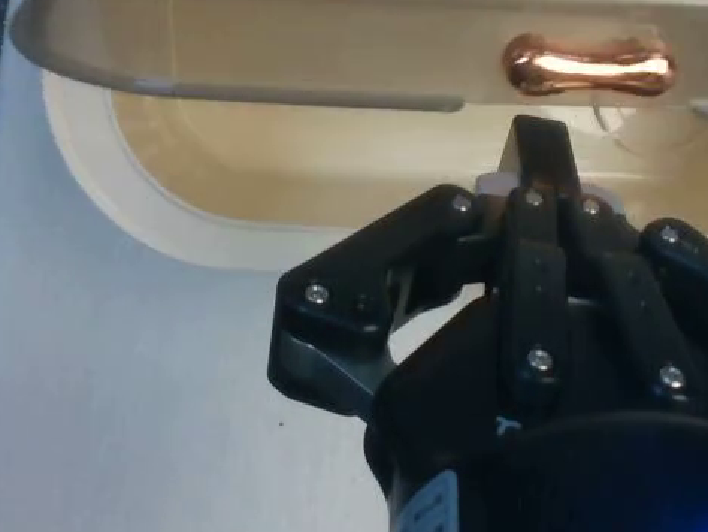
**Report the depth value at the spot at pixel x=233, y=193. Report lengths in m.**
0.445 m

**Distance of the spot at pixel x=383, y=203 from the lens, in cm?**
46.9 cm

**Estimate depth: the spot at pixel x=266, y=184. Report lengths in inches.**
18.9 in

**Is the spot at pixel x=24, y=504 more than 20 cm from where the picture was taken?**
yes

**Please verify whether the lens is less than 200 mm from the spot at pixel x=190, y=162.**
no

